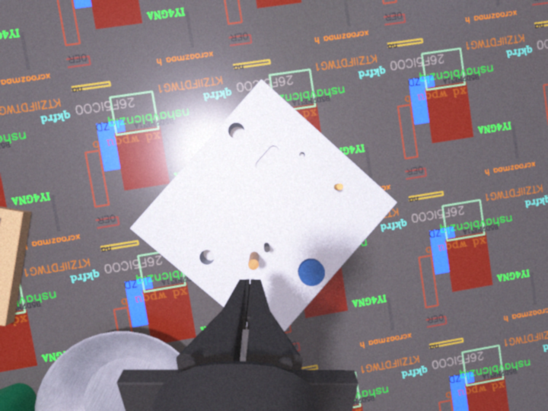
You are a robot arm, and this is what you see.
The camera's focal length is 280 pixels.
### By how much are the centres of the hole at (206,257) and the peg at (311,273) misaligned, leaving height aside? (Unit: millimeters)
98mm

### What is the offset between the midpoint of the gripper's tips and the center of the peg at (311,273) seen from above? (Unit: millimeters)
57mm

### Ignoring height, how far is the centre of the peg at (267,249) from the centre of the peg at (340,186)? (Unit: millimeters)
86mm

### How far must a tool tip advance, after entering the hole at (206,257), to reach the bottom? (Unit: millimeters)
19mm

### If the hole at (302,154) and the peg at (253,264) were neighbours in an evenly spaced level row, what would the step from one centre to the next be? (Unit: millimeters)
105mm

